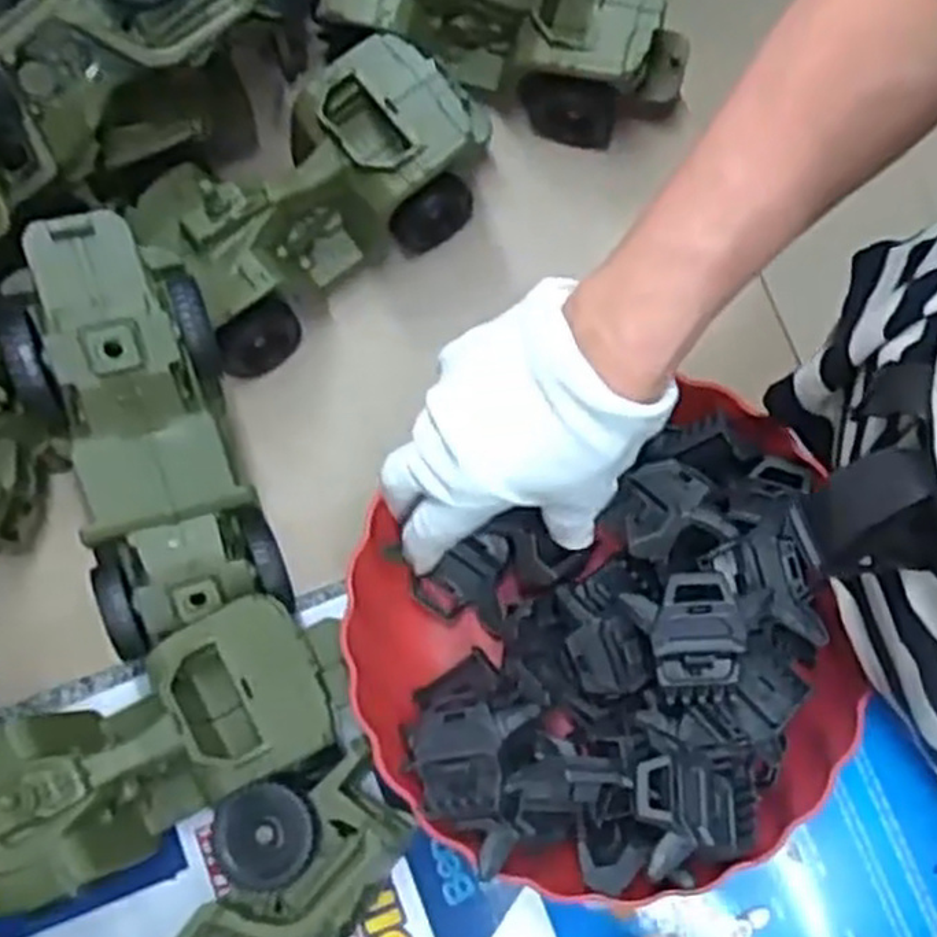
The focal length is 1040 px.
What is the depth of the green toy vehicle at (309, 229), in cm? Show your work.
Edges: (200, 298), (478, 106)
Real size ≈ 17.0 cm
Size in the image = √((478 − 200)² + (298 − 106)²) = 338 px
Depth = focal length × real size ÷ size in the image = 1040 × 17.0 ÷ 338 = 52.3 cm
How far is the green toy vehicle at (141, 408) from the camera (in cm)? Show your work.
Edges: (74, 214), (200, 620)
Real size ≈ 18.9 cm
Size in the image = √((200 − 74)² + (620 − 214)²) = 425 px
Depth = focal length × real size ÷ size in the image = 1040 × 18.9 ÷ 425 = 46.2 cm
